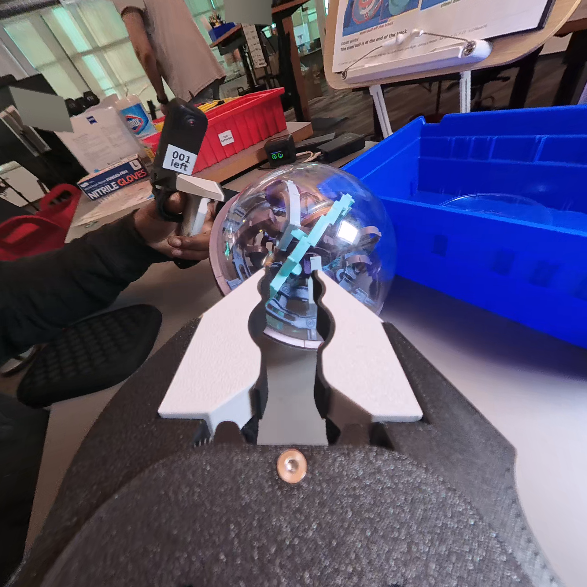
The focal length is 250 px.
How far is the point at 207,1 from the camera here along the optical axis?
15.716 ft

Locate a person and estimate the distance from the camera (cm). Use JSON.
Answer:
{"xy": [177, 47], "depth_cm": 133.4}

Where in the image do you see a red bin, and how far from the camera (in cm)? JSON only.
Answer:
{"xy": [241, 127], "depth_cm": 72.1}

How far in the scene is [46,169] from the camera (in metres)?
2.283

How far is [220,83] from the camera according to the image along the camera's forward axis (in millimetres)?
1512

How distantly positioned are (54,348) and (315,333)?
39.9 centimetres

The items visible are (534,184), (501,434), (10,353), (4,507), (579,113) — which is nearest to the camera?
(501,434)

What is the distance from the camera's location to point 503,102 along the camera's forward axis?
6.241ft

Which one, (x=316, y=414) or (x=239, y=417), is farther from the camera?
(x=316, y=414)

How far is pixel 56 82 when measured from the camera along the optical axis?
4.755m

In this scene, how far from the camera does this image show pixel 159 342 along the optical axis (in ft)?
1.062

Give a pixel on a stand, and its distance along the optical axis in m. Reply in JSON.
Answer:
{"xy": [422, 59], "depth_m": 0.314}

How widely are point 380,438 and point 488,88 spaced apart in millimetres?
3284

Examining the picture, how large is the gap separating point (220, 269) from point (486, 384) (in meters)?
0.217

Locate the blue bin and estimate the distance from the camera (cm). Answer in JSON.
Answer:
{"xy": [476, 222], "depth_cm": 17.6}

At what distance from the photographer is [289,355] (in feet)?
0.842

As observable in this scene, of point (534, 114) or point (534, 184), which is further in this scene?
point (534, 184)

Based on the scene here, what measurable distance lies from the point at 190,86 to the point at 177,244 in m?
1.671

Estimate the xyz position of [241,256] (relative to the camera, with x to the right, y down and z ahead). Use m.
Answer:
(-0.035, -0.025, 0.166)

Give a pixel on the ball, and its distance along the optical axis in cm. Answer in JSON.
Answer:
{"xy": [301, 241], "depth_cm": 15.5}

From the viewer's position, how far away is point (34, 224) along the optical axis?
815 mm

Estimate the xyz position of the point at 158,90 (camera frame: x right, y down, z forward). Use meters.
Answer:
(-0.814, -1.224, 1.488)

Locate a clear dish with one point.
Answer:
(495, 203)
